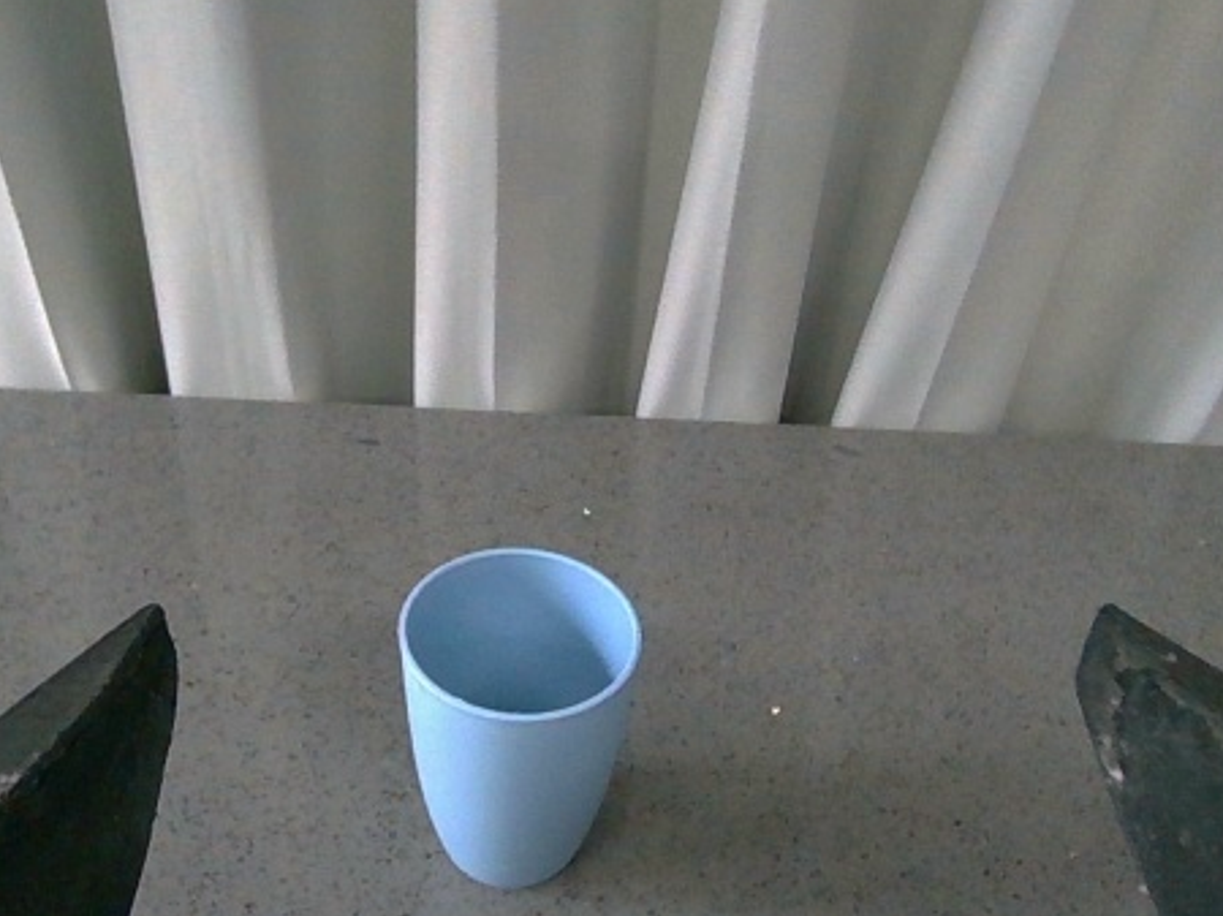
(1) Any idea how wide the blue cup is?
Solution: 2.6 inches
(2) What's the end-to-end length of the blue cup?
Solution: 4.5 inches
